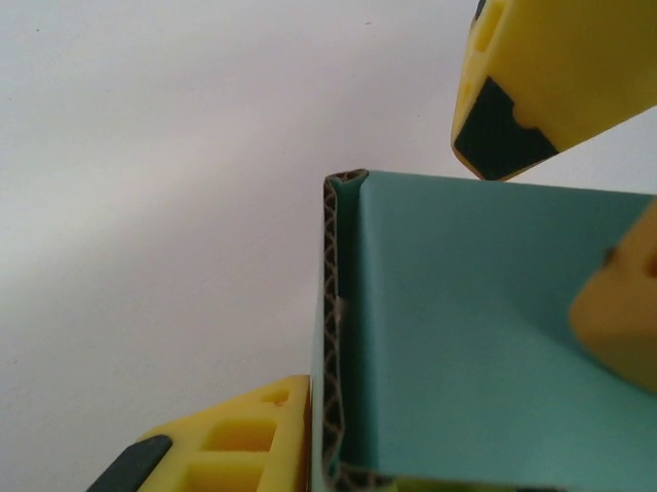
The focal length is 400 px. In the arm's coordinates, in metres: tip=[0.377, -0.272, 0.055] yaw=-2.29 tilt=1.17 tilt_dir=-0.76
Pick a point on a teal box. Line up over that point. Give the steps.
Teal box: pixel (455, 378)
Where the gripper would land: (333, 395)
Error right in the image ≈ 0.014 m
Error up in the image ≈ -0.010 m, after correcting for the viewing angle (in raw pixels, the point is above the landing spot)
Image right, in the arm's axes = (cos(yaw), sin(yaw)) = (cos(-2.29), sin(-2.29)) = (-0.659, -0.752)
Image up, in the arm's axes = (-sin(yaw), cos(yaw)) = (0.752, -0.659)
Move = error right × image right + error up × image up = 0.014 × (-0.659, -0.752) + (-0.010) × (0.752, -0.659) = (-0.017, -0.004) m
New position = tip + move = (0.377, -0.272) + (-0.017, -0.004) = (0.360, -0.276) m
Distance to move = √((-0.017)² + (-0.004)²) = 0.017 m
Lined up before the move (within 0.02 m)? 0.017 < 0.02, so yes
